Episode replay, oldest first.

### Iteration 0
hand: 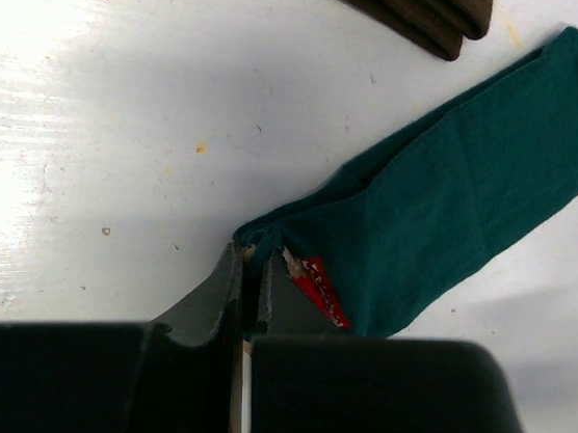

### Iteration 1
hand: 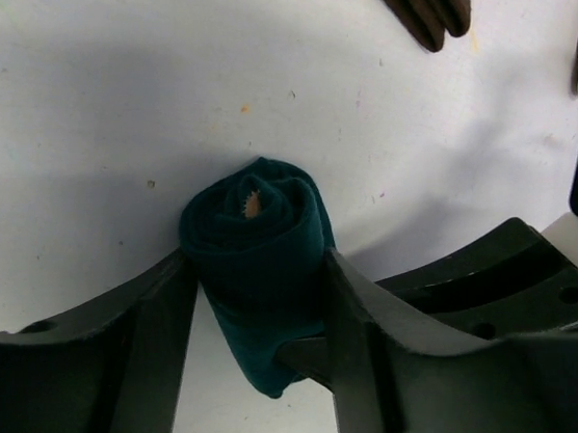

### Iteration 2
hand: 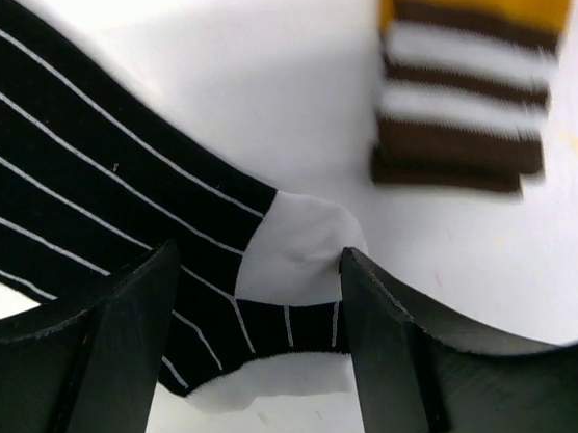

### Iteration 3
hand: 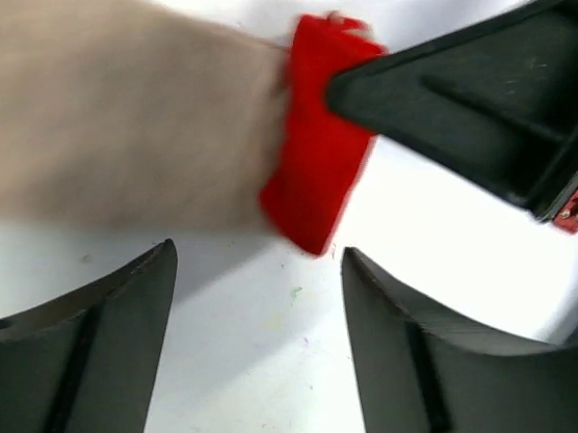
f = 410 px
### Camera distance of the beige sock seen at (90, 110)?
14 cm.

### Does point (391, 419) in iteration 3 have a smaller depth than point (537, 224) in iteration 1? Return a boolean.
True

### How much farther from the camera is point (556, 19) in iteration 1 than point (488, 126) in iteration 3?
12 cm.

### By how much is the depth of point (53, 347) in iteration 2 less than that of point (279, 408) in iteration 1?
16 cm.

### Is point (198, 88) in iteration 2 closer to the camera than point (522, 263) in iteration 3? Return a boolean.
True

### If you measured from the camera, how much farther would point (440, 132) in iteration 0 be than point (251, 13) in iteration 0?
4 cm.

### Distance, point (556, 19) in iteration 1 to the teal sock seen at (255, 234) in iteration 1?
25 cm.

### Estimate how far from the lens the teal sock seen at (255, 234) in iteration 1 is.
13 cm.

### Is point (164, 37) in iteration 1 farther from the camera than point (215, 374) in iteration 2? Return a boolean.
False

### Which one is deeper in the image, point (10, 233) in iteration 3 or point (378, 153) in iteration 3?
Point (378, 153) in iteration 3.

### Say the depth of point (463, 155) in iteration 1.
25 cm.

